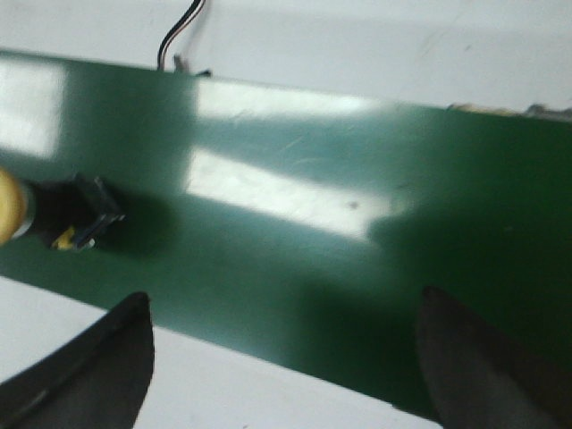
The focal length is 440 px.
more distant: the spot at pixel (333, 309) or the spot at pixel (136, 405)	The spot at pixel (333, 309)
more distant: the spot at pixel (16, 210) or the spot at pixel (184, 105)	The spot at pixel (184, 105)
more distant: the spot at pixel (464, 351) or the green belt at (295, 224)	The green belt at (295, 224)
